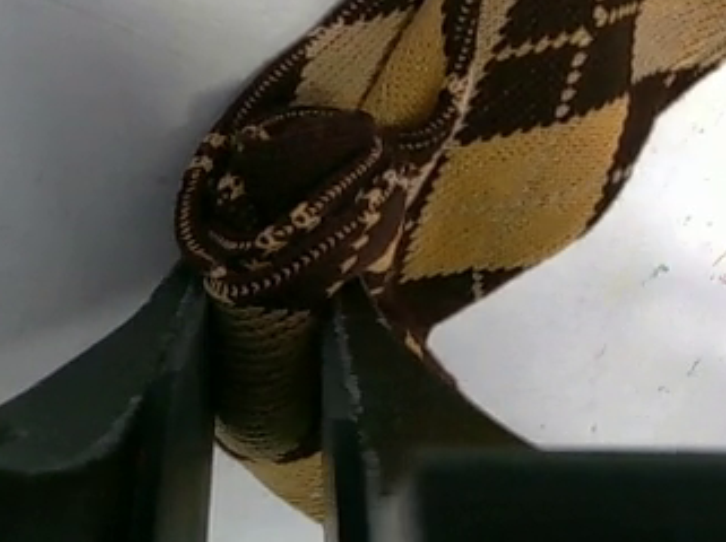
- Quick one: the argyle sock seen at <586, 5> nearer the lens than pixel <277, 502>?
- yes
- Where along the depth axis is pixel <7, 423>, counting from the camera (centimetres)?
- I'd say 7.8 cm.
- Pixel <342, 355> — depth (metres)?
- Estimated at 0.102 m.
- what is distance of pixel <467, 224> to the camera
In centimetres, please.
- 17.6 cm from the camera.
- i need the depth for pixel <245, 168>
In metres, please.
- About 0.140 m from the camera.
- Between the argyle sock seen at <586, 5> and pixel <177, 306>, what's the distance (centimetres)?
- Around 9.7 cm, point to point.
